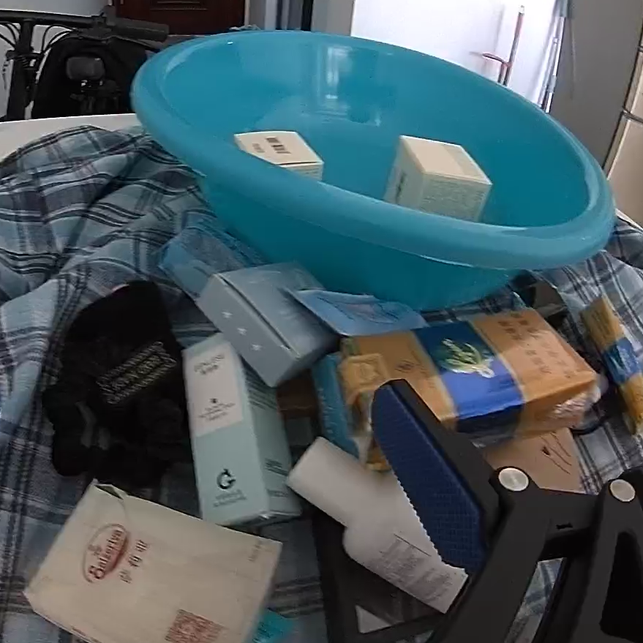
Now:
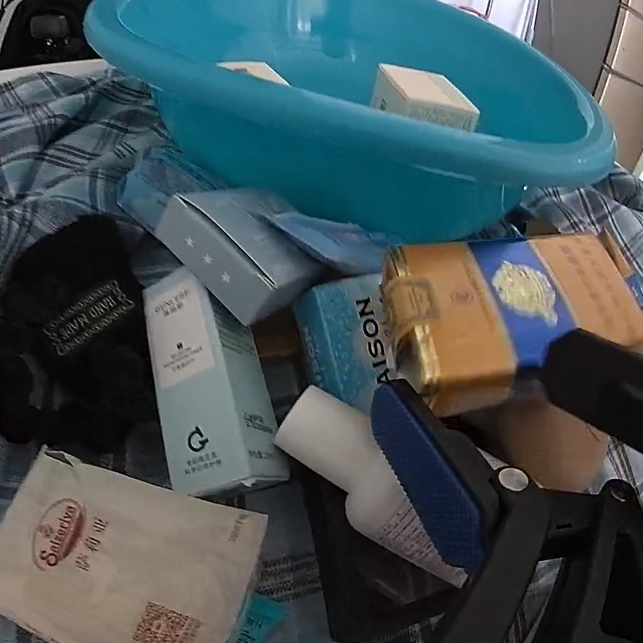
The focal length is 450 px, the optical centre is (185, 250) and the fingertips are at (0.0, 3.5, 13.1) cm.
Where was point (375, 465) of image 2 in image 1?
[370, 505]
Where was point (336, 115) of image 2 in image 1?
[355, 211]
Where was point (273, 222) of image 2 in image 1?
[298, 299]
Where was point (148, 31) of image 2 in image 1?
[187, 104]
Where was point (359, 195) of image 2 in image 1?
[374, 271]
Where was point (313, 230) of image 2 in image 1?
[331, 306]
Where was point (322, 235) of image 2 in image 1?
[339, 310]
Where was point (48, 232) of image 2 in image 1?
[101, 295]
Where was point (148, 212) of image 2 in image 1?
[187, 277]
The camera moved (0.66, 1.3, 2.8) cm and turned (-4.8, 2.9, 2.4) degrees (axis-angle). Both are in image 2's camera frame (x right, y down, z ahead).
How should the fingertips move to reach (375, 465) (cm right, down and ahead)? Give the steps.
Same point in image 1: (370, 505)
Lens distortion: too large to triangulate
Depth ≈ 10.8 cm
Right of the camera ≈ 5.3 cm
Down from the camera ≈ 6.0 cm
Offset = (right, down, depth) − fingertips = (5.3, 6.0, 10.8) − (0.0, 3.5, 13.1) = (5.3, 2.5, -2.3) cm
Would the fingertips close on that exact spot? no
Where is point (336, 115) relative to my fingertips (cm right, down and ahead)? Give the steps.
Same point in image 1: (355, 211)
Lens distortion: too large to triangulate
Depth ≈ 13.9 cm
Right of the camera ≈ 5.0 cm
Down from the camera ≈ -4.5 cm
Offset = (right, down, depth) − fingertips = (5.0, -4.5, 13.9) − (0.0, 3.5, 13.1) = (5.0, -8.0, 0.8) cm
Would the fingertips close on that exact spot? no
